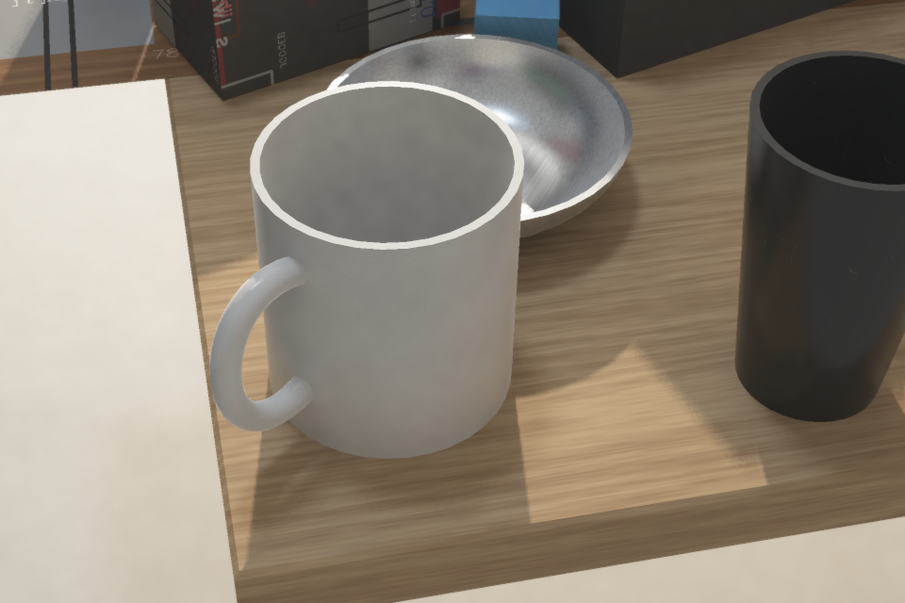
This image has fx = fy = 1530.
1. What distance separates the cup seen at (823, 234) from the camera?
0.471 metres
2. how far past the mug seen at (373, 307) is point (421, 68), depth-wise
0.181 metres
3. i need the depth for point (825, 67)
0.505 metres
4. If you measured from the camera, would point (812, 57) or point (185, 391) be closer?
point (812, 57)
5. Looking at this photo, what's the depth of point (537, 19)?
0.658 metres
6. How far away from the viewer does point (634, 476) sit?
0.517 metres
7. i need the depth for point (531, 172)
0.631 metres
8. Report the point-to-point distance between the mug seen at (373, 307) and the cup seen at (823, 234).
0.140 metres
